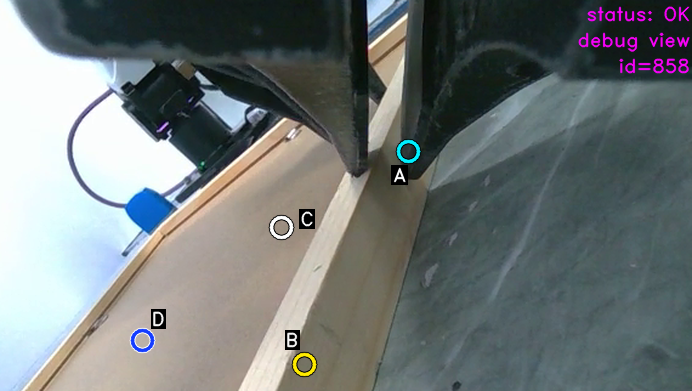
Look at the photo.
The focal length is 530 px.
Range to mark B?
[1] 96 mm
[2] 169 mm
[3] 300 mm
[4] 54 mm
1
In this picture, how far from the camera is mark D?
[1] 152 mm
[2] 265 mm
2
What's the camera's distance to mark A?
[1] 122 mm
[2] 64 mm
1
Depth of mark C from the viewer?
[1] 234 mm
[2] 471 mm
1
